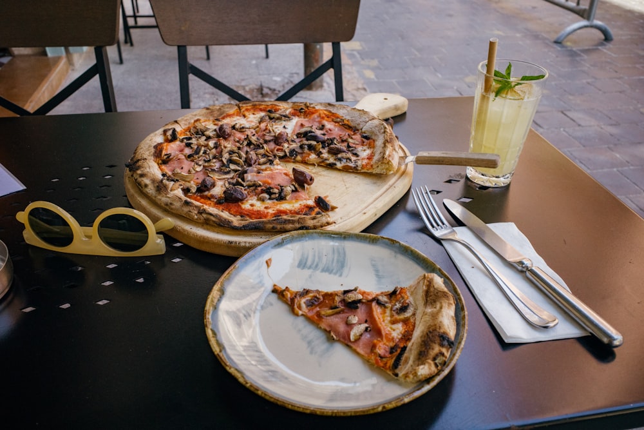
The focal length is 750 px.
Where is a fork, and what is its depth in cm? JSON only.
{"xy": [500, 280], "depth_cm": 66.5}
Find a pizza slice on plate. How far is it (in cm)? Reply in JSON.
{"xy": [386, 323], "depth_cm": 61.4}
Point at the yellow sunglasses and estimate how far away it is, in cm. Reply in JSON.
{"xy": [94, 237], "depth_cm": 70.2}
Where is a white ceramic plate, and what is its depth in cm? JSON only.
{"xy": [297, 340], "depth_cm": 60.2}
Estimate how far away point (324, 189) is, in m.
0.826
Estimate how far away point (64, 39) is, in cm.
109.1
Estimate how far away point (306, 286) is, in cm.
64.9
